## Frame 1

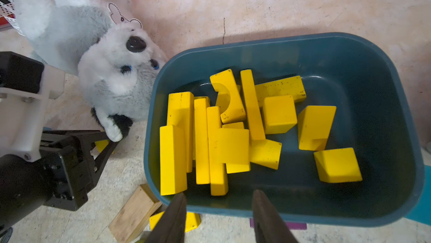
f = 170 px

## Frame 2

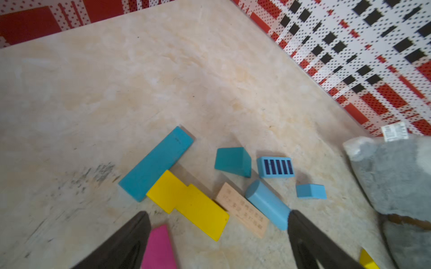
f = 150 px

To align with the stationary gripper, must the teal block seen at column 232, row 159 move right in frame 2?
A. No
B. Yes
A. No
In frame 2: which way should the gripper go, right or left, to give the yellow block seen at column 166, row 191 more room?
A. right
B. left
A. right
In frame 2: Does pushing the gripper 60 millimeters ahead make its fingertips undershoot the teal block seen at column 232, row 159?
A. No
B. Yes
B. Yes
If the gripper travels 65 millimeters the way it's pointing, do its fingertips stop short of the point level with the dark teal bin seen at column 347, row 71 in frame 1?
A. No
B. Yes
B. Yes
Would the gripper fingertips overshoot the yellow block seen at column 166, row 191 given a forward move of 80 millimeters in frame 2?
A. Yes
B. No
A. Yes
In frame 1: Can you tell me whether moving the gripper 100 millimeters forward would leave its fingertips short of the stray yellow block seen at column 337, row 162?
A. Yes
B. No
B. No
